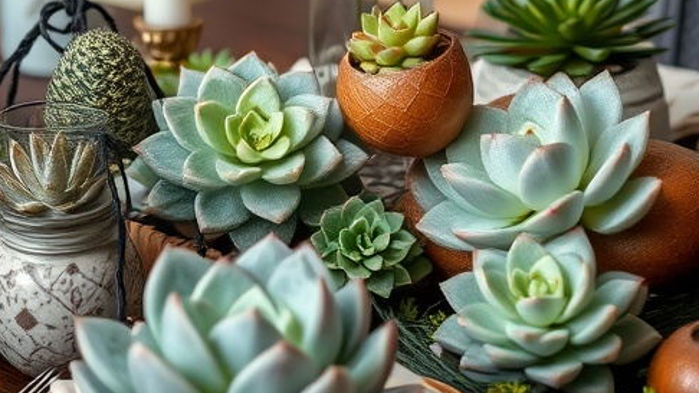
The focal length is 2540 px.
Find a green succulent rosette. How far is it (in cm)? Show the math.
Pixel: (242, 376)
Endpoints: (74, 379), (416, 385)
Span in the image = sqrt((416 - 74)^2 + (385 - 379)^2) = 342 px
Real span: about 14.7 cm
Distance from the camera = focal length * real span / span in the image = 2540 * 14.7 / 342 = 109.2 cm
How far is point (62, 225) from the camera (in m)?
1.322
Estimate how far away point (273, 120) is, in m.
1.351
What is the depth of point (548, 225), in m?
1.270
